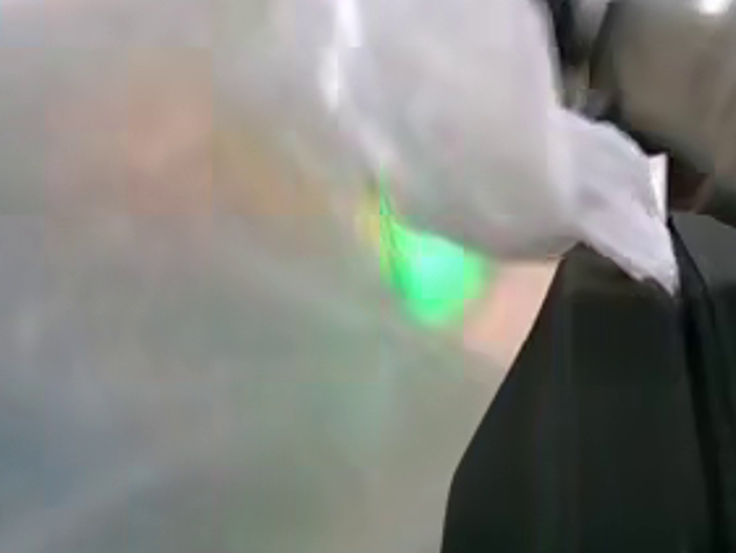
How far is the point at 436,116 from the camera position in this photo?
0.278 feet

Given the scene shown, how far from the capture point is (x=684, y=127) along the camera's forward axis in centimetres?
29.1

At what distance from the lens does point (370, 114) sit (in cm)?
8.8

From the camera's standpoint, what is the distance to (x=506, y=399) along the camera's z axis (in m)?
0.07

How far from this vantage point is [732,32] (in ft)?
0.96

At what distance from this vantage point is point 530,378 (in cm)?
7.0

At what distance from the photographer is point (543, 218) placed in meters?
0.08

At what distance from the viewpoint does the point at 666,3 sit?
325 millimetres

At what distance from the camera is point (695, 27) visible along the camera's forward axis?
282 mm
